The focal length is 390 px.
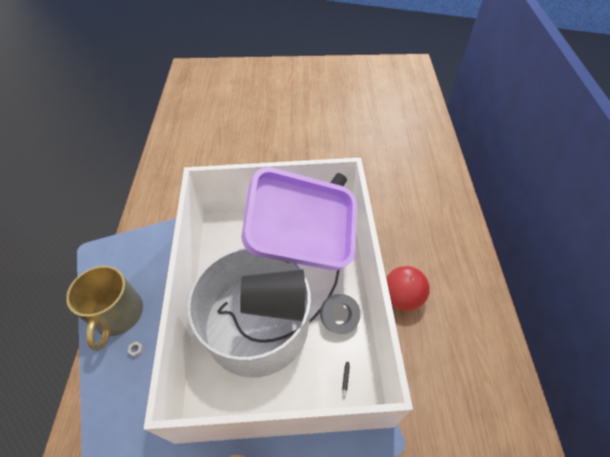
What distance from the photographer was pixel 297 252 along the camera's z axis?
1.877ft

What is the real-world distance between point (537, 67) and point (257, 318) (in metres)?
0.691

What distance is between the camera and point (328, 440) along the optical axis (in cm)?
53.4

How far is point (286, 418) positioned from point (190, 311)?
195mm

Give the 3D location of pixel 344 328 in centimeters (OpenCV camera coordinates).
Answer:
(6.0, 15.3, 60.0)

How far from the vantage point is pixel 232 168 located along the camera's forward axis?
66.6cm

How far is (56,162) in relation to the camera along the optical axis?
1788 mm

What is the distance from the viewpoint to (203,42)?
235.7 cm

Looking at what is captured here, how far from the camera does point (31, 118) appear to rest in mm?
1969

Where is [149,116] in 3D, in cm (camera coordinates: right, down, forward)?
(-77.6, -55.8, 196.5)

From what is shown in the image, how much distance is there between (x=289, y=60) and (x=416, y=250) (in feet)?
2.146

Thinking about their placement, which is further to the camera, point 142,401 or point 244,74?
point 244,74

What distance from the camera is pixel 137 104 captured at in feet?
6.638

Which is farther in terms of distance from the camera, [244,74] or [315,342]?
[244,74]

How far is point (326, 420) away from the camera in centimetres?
46.5

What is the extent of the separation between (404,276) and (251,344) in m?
0.257
